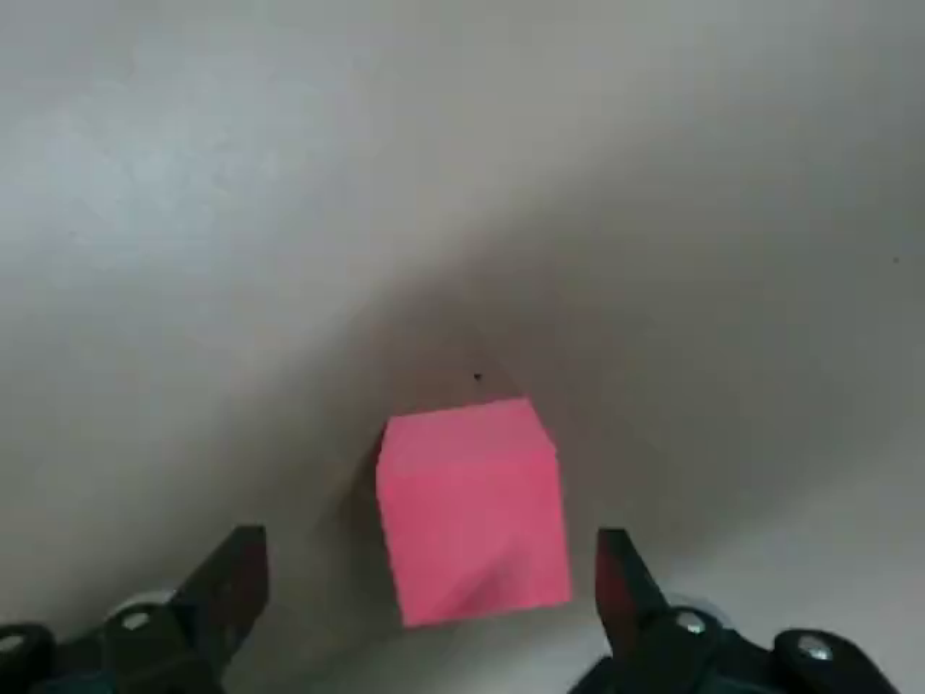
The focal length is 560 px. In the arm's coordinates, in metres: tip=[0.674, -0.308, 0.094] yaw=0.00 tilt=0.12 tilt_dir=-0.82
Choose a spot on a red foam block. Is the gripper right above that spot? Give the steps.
Red foam block: pixel (473, 509)
Spot straight below the gripper: (434, 487)
Offset right in the picture: about 0.013 m
Offset up in the picture: about -0.008 m
Picture right, in the arm's axes = (cos(yaw), sin(yaw)) = (cos(0.00), sin(0.00)) = (1.000, 0.000)
Picture up, in the arm's axes = (-sin(yaw), cos(yaw)) = (0.000, 1.000)
Move = offset right * picture right + offset up * picture up = 0.013 * (1.000, 0.000) + (-0.008) * (0.000, 1.000) = (0.013, -0.008) m
Goal = tip + move = (0.674, -0.308) + (0.013, -0.008) = (0.687, -0.316) m
Distance to move = sqrt(0.013^2 + (-0.008)^2) = 0.015 m
Lined up (within 0.02 m)? 0.015 < 0.02, so yes
